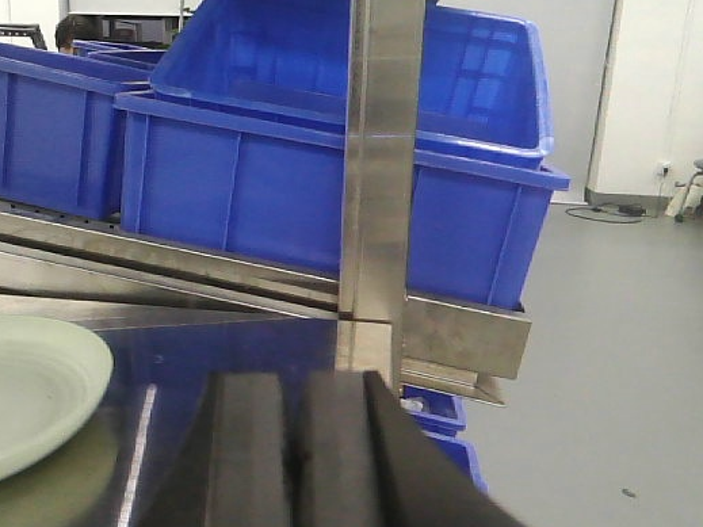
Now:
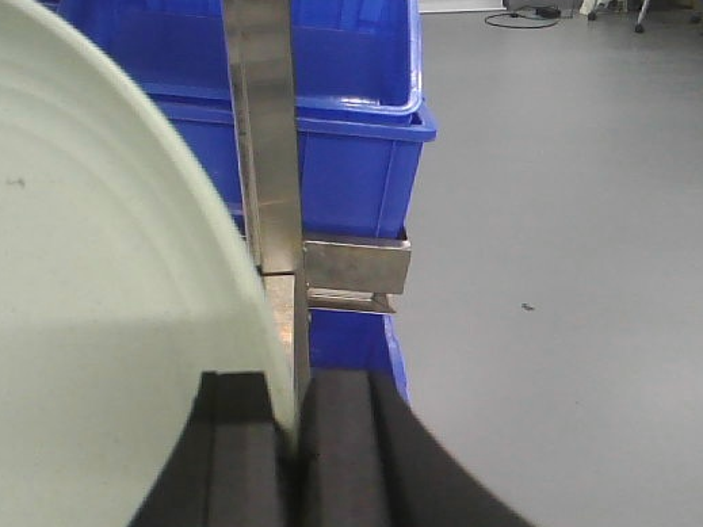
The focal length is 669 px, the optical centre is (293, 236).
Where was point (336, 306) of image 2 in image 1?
[433, 387]
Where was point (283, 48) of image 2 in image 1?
[414, 48]
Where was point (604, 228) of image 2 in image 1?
out of view
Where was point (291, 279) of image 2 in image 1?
[388, 328]
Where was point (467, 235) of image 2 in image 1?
[555, 407]
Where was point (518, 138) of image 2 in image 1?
[607, 319]
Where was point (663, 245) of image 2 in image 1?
out of view
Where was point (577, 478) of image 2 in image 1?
out of view
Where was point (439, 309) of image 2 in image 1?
[524, 482]
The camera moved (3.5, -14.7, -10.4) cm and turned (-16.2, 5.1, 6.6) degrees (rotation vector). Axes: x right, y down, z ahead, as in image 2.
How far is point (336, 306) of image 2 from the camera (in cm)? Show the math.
In image 1: (433, 387)
Lens distortion: small
Corrected for the turn = (433, 387) rotated by (16.2, -5.1, -6.6) degrees = (375, 182)
Disparity in y = 182 − 306 = -124 px
Pixels from centre = 182 − 236 = -54 px
Depth = (focal length × move down − pixels from centre × move ahead) ÷ disparity = (669 × (-14.7) − (-54) × (-10.4)) ÷ (-124) = (-9834.3 − 561.6) ÷ (-124) = -10395.9 ÷ (-124) = 83.8 cm
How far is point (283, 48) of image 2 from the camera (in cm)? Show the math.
In image 1: (414, 48)
Lens distortion: small
Corrected for the turn = (414, 48) rotated by (16.2, -5.1, -6.6) degrees = (328, -188)
Disparity in y = -188 − 48 = -236 px
Pixels from centre = -188 − 236 = -424 px
Depth = (focal length × move down − pixels from centre × move ahead) ÷ disparity = (669 × (-14.7) − (-424) × (-10.4)) ÷ (-236) = (-9834.3 − 4409.6) ÷ (-236) = -14243.9 ÷ (-236) = 60.4 cm
